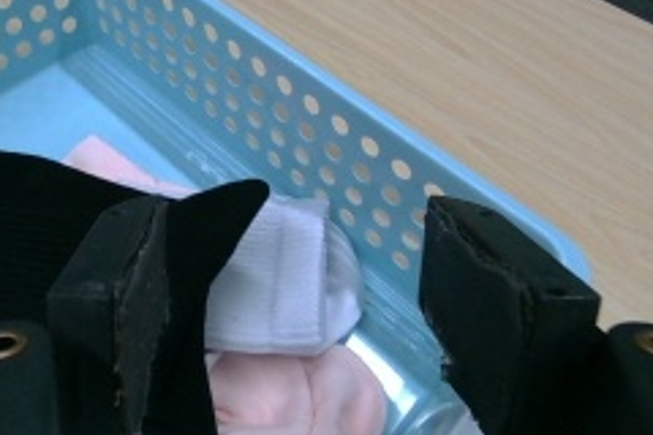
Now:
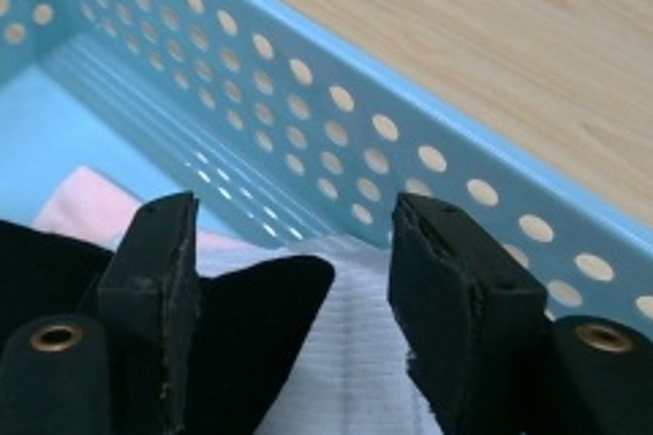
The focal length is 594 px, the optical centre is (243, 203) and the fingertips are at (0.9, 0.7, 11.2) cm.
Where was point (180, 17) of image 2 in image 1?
[177, 29]
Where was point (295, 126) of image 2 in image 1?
[277, 128]
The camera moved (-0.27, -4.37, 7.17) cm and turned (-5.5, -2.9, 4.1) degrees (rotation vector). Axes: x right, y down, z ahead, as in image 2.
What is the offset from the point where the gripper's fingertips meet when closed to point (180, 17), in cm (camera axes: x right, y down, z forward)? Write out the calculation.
Match in image 1: (177, 29)
Lens distortion: small
Without the rotation = (177, 29) rotated by (5.5, 2.9, -4.1) degrees = (191, -30)
Shift in y = -30 - 17 = -47 px
Pixels from centre = -30 - 203 = -233 px
Depth = (focal length · move down - pixels from centre · move ahead) / shift = (594 · (-4.37) - (-233) · 7.17) / (-47) = (-2595.78 - (-1670.61)) / (-47) = -925.17 / (-47) = 19.7 cm
Right of the camera = (x - centre x) · depth / focal length = (180 - 243) · 19.7 / 594 = -2.1 cm
Down from the camera = (y - centre y) · depth / focal length = (17 - 203) · 19.7 / 594 = -6.2 cm
From the fingertips = (right, down, depth) - fingertips = (-2.1, -6.2, 19.7) - (0.9, 0.7, 11.2) = (-3.0, -6.9, 8.5) cm
Between the fingers? no
